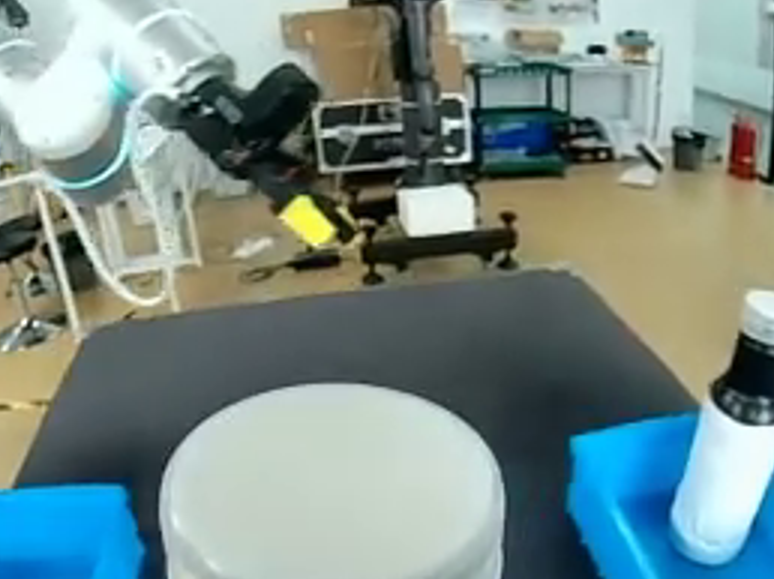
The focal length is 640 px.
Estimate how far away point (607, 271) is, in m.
2.63
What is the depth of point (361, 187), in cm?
343.3
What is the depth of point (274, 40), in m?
3.80
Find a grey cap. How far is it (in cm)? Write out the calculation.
Pixel: (331, 508)
Edges: (166, 549), (499, 549)
Size in pixels = 499 - 166 = 333 px
Real size ~ 4.1 cm
Depth = focal length * real size / size in pixels = 640 * 4.1 / 333 = 7.9 cm
